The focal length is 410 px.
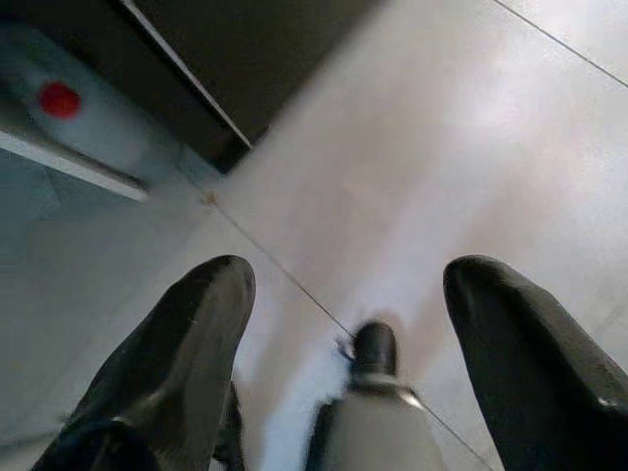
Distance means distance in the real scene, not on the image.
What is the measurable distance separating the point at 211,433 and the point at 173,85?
0.473 m

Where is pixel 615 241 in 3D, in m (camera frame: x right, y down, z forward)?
(0.455, 0.009, 0.606)

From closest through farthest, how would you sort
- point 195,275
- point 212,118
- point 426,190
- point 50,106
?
point 195,275 < point 50,106 < point 212,118 < point 426,190

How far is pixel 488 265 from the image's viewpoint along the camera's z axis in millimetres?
90

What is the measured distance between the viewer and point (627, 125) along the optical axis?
24.61 inches

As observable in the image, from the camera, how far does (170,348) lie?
0.062 meters

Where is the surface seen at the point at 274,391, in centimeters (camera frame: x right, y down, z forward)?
(-6.4, 25.0, 64.7)

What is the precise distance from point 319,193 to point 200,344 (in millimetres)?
619

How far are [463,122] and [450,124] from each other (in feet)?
0.069

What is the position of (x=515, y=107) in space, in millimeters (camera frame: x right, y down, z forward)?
(327, -208, 652)

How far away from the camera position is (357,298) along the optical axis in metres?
0.647

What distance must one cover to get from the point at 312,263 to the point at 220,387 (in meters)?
0.589

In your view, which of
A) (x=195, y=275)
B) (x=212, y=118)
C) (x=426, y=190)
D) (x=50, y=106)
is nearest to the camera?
(x=195, y=275)

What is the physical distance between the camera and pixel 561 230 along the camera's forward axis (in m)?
0.617

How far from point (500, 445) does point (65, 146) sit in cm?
61.5

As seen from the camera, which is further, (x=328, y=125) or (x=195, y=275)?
(x=328, y=125)

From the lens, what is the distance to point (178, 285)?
8.0cm

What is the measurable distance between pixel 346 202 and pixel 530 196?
289 mm

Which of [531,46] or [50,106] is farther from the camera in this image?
[531,46]

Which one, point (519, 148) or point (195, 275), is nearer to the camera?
point (195, 275)

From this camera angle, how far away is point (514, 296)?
7.5 cm

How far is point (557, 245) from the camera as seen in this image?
2.019ft

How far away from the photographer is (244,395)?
26.07 inches
